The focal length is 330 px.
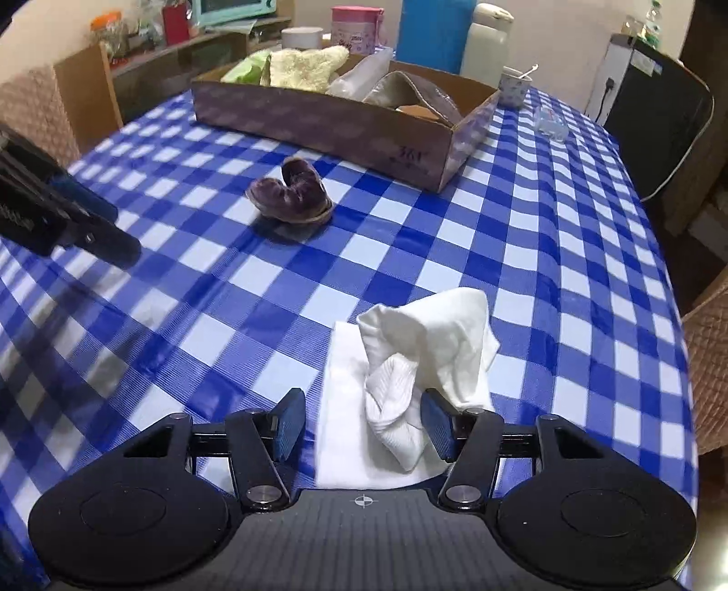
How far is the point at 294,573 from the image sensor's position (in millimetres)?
38

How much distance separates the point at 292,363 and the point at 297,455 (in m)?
0.05

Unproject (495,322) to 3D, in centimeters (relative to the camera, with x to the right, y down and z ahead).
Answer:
(8.7, 0.5, 21.2)

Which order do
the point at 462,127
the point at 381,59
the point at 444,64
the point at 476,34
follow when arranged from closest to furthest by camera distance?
the point at 462,127 < the point at 381,59 < the point at 476,34 < the point at 444,64

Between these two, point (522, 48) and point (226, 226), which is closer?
point (226, 226)

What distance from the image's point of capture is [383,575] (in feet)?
0.13

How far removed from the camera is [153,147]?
328 mm

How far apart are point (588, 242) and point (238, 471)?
346 millimetres

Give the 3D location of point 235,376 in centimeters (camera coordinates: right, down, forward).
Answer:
(-7.0, 3.4, 17.7)

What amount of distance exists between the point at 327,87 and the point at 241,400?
35.1cm

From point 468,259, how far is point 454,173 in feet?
0.37

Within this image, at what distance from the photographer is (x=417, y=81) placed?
0.29m

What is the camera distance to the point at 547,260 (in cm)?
25.2

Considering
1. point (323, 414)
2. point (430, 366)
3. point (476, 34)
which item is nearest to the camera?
point (430, 366)

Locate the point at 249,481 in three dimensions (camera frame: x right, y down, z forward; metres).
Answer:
(-0.023, 0.034, 0.060)

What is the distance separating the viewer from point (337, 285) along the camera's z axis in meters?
0.22

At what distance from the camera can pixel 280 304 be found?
0.21 meters

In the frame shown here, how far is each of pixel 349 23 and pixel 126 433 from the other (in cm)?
66.0

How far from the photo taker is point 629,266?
26.8 cm

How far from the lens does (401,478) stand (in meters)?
0.13

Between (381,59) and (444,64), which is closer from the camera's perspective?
(381,59)

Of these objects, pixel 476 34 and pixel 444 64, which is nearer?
pixel 476 34

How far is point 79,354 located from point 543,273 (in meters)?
0.35
